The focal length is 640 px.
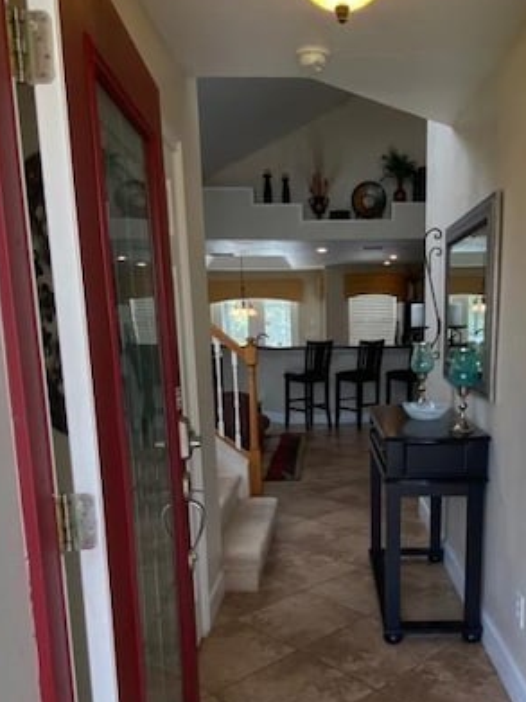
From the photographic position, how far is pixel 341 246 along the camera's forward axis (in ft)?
28.5

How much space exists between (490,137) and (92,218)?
2066 millimetres

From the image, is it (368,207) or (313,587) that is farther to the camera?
(368,207)

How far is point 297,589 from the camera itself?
3.26 meters

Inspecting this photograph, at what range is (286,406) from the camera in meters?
8.53

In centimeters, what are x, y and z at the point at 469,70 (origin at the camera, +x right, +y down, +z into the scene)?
(86, -110, 275)

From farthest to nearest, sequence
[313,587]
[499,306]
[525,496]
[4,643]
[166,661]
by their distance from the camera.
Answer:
[313,587] > [499,306] > [525,496] > [166,661] > [4,643]

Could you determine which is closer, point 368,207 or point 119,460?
point 119,460

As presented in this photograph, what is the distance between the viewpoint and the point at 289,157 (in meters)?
8.83

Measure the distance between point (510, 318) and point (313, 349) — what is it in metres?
6.11

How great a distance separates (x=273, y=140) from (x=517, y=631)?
22.7 feet

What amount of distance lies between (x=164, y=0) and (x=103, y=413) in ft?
5.43

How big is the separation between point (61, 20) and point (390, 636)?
2.47 m

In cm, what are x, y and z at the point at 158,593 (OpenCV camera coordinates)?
(-25, 62, 158)

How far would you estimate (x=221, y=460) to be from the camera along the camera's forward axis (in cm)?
467

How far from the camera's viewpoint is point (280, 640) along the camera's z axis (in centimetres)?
271

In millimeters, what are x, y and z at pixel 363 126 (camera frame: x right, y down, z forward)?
(1367, -2772, 8756)

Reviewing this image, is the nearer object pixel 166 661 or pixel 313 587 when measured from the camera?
pixel 166 661

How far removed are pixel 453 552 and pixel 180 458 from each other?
6.77 ft

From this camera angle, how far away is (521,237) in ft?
7.43

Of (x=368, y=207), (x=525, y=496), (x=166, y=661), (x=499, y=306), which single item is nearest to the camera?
(x=166, y=661)

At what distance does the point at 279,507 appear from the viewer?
4800mm

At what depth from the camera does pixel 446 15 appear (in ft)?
7.47
